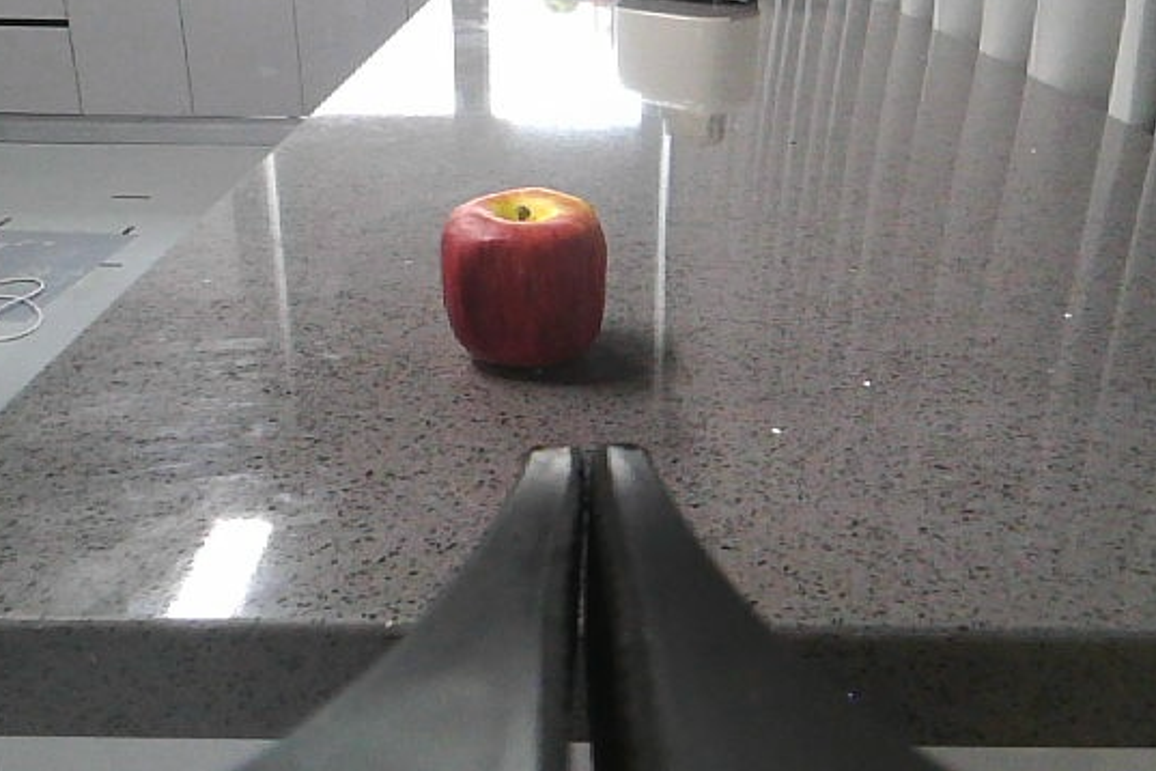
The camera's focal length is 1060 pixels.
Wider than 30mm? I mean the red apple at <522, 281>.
yes

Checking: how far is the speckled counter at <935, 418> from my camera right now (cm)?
about 39.6cm

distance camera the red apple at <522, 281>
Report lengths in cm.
about 41.1cm

